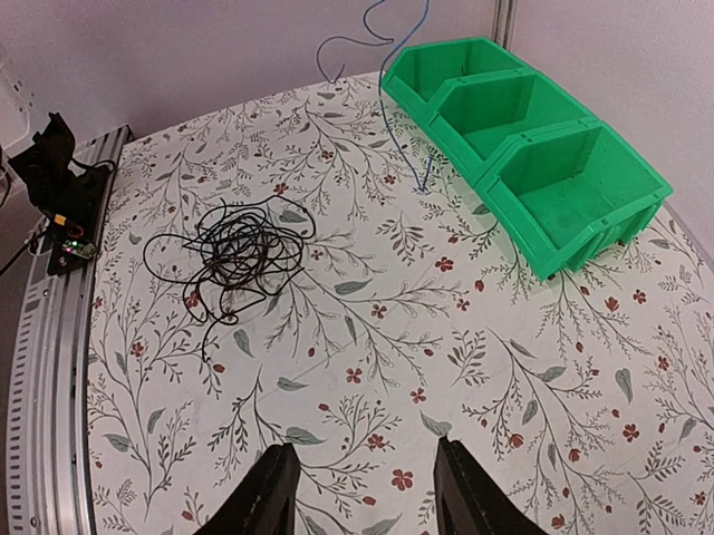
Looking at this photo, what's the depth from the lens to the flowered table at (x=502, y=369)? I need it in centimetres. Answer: Approximately 29.4 cm.
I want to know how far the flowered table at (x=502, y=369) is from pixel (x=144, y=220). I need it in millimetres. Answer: Around 436 mm, point to point.
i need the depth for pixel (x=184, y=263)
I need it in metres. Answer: Looks like 0.380 m.
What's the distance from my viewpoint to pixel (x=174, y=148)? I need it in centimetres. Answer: Pixel (x=174, y=148) sits about 50.5 cm away.
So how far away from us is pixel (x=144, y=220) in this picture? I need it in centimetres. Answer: Its depth is about 42.5 cm.
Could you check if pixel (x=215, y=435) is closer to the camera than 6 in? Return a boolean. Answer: false
